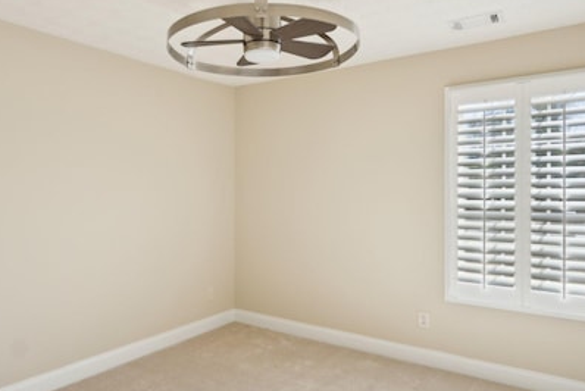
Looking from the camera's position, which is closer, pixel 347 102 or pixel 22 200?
pixel 22 200

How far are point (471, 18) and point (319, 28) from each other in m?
1.38

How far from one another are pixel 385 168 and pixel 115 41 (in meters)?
2.40

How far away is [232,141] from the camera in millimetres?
5115

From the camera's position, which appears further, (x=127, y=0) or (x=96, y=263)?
(x=96, y=263)

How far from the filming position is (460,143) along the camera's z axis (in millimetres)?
3829

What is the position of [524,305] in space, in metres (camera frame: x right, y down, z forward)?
(1.62, 0.77, 3.58)

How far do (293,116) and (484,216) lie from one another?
6.43 feet

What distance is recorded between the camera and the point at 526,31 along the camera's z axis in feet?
11.6

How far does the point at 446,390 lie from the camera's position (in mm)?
3557

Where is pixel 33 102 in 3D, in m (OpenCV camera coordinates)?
(-1.80, -0.65, 3.21)

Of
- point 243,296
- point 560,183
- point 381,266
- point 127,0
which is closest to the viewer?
point 127,0

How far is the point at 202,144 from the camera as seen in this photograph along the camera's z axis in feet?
15.5

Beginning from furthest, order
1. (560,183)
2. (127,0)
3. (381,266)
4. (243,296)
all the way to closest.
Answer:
(243,296) → (381,266) → (560,183) → (127,0)

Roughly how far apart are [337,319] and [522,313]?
5.05ft

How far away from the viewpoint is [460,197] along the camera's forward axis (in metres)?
3.82

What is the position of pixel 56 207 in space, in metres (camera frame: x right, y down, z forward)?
(-1.71, 0.09, 3.37)

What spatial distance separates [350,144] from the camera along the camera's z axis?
439cm

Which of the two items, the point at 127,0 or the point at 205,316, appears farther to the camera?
the point at 205,316

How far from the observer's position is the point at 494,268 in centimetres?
369

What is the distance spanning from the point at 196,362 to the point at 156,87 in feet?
7.82

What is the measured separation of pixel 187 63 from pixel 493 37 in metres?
2.32

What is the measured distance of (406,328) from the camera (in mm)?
4116
